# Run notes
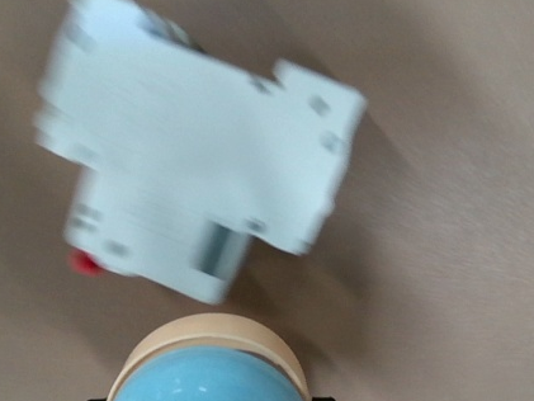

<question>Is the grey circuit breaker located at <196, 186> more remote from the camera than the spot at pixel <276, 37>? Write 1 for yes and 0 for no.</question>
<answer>0</answer>
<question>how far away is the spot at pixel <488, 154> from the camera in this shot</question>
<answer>147 millimetres</answer>
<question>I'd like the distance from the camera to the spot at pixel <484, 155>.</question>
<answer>148 millimetres</answer>
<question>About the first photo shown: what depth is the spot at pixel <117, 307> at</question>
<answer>174 millimetres</answer>
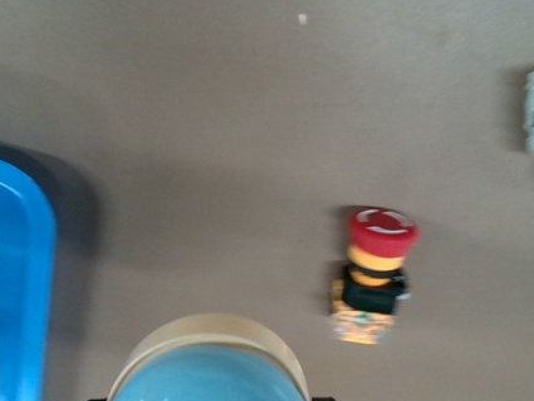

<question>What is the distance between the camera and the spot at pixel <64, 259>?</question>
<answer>319 millimetres</answer>
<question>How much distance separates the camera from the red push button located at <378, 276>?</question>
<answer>278 millimetres</answer>
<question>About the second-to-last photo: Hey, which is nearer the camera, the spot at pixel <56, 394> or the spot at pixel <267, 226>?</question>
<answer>the spot at pixel <267, 226></answer>
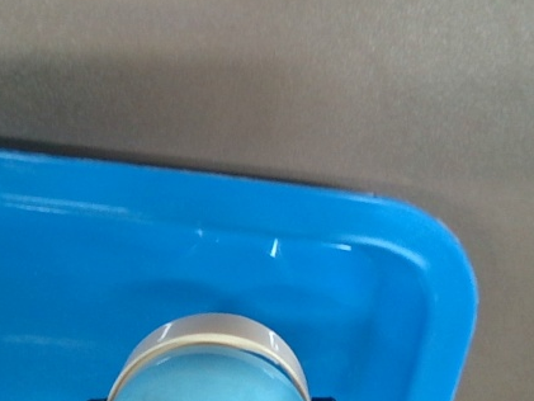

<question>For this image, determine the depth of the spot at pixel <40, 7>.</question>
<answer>158 millimetres</answer>
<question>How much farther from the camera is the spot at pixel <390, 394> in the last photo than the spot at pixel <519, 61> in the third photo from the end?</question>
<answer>22 millimetres</answer>
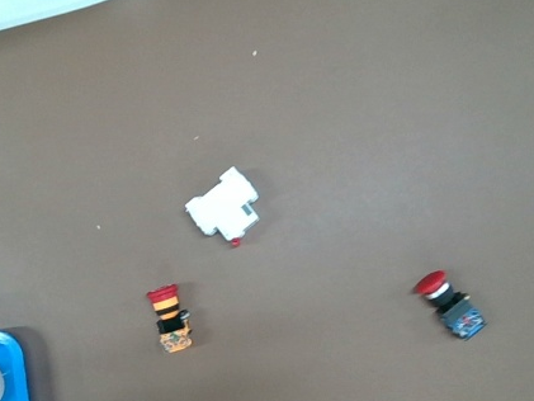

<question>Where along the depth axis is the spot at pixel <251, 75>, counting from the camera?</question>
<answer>621 millimetres</answer>
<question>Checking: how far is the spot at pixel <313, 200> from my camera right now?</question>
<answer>602 millimetres</answer>
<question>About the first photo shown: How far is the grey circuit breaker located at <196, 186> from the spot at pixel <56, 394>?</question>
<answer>119 millimetres</answer>
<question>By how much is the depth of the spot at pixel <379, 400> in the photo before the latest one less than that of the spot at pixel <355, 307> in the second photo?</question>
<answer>116 millimetres</answer>
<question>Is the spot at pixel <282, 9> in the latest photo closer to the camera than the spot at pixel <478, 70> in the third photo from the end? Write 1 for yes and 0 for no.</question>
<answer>0</answer>
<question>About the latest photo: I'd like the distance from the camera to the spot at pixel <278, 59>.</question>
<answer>622 millimetres</answer>
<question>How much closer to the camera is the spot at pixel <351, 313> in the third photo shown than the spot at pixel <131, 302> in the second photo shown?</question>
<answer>151 millimetres</answer>
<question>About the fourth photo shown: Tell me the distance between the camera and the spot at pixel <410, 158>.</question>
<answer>602 millimetres</answer>
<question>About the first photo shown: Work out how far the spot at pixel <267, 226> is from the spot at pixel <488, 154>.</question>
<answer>71 millimetres</answer>
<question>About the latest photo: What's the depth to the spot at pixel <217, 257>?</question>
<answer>600 millimetres</answer>
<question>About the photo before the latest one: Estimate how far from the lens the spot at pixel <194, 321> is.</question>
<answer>138 millimetres</answer>
